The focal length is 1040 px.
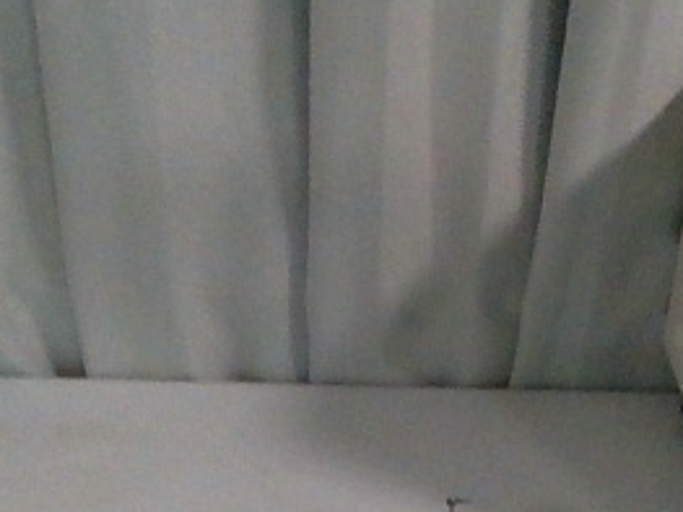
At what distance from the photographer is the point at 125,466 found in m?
0.54

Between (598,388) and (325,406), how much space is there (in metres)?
0.16

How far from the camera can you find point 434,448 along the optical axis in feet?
1.82

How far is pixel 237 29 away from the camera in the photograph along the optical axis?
509 millimetres

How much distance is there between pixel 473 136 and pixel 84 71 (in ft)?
0.63

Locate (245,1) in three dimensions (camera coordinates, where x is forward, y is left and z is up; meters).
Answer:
(0.503, 0.045, 0.118)

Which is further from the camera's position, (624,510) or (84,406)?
(84,406)

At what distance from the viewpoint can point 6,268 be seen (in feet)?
1.90

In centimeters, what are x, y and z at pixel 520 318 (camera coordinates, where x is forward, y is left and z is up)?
(57.5, -10.0, -3.5)

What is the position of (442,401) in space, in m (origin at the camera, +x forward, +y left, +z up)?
(0.598, -0.059, -0.085)

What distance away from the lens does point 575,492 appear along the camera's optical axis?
52.1 cm

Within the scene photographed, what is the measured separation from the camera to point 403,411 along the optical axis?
1.925 feet

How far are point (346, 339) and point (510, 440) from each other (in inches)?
4.25

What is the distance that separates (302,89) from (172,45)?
6.5 centimetres

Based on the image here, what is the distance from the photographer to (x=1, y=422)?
1.889 feet

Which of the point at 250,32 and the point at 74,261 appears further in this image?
the point at 74,261

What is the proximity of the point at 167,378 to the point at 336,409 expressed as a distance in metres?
0.10

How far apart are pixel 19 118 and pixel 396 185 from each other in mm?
194

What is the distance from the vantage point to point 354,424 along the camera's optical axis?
0.58 m

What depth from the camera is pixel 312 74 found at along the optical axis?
508 millimetres
